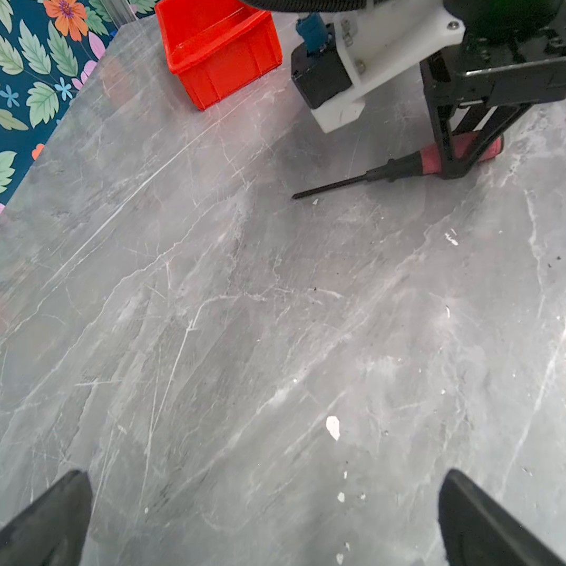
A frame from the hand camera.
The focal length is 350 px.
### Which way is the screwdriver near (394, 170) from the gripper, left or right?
My answer: right.

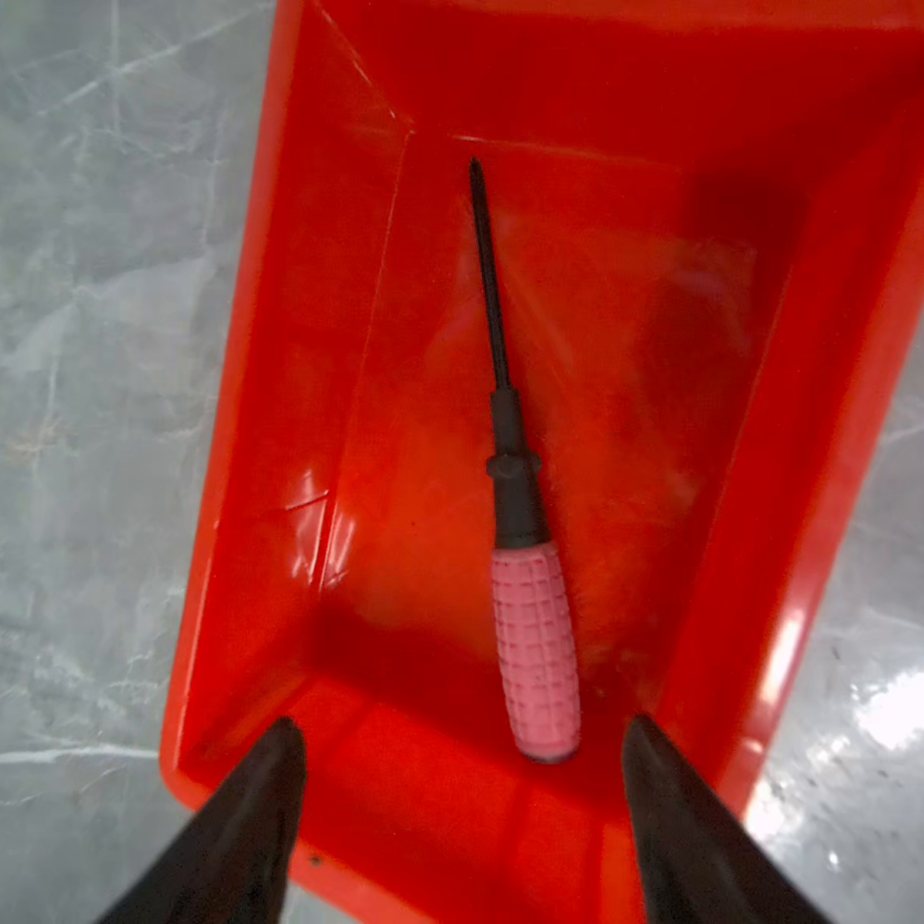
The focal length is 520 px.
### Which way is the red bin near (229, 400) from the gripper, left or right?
My answer: left.

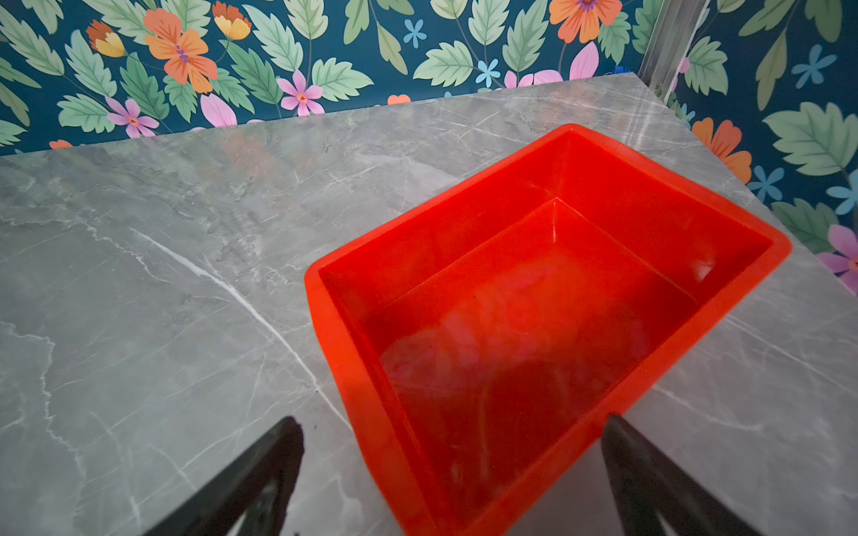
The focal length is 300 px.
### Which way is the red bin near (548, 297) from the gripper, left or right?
My answer: right.

